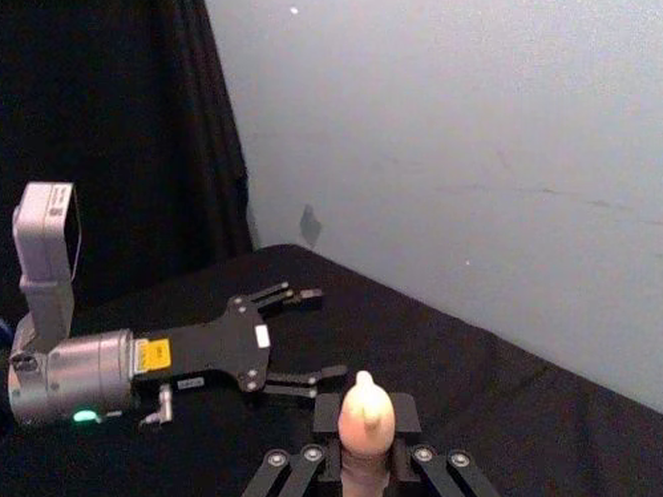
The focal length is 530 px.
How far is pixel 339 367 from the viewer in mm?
378

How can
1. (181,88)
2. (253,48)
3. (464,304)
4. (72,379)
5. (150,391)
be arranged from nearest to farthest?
(72,379) < (150,391) < (464,304) < (253,48) < (181,88)

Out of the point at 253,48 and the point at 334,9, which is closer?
the point at 334,9

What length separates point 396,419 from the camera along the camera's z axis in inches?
5.66

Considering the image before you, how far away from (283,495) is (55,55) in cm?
90.6

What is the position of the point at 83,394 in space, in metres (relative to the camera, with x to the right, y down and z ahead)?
(-0.165, 0.097, 0.348)

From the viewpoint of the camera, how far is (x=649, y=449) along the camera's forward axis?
0.407 meters

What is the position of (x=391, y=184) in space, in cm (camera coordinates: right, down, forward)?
(7.6, -8.1, 65.9)

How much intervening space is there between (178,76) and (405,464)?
90.8 centimetres

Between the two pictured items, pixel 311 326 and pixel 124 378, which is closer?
pixel 124 378

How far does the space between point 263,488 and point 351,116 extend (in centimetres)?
60.6

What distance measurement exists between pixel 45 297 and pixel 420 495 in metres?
0.244

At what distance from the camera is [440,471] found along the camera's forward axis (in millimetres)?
128

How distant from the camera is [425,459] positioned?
13.2 centimetres

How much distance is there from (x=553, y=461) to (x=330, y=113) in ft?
1.642

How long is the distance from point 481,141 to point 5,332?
1.459 feet

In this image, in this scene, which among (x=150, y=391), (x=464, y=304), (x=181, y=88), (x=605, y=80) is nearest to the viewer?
(x=150, y=391)

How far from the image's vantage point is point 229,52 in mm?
898

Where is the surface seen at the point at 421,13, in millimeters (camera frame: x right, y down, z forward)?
(92, -240, 528)

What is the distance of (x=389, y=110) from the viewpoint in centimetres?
61.7

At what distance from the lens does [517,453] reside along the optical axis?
42.5cm

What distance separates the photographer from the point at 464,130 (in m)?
0.535

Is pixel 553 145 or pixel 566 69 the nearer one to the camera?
pixel 566 69
